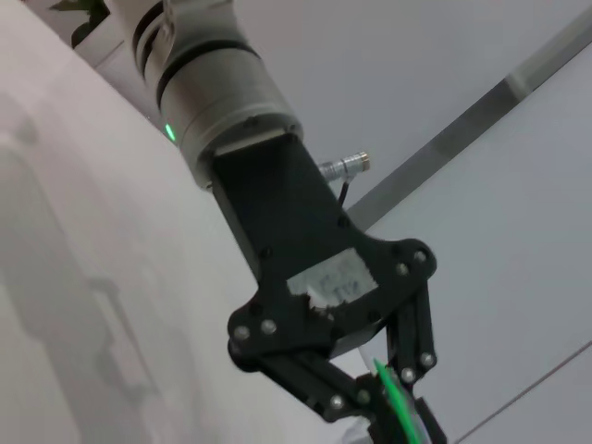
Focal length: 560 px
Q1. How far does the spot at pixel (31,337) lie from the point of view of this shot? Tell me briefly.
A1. The range from the camera to the spot at pixel (31,337) is 0.344 m.

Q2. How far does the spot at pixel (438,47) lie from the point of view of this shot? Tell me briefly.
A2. The range from the camera to the spot at pixel (438,47) is 1.005 m.

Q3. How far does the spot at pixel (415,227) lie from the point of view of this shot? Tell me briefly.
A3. The range from the camera to the spot at pixel (415,227) is 1.154 m.

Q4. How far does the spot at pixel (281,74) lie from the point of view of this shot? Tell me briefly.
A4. The range from the camera to the spot at pixel (281,74) is 0.933 m.

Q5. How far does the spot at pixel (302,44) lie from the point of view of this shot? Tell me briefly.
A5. The range from the camera to the spot at pixel (302,44) is 0.911 m.

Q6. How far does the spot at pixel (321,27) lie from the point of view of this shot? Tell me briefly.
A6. The range from the camera to the spot at pixel (321,27) is 0.901 m.

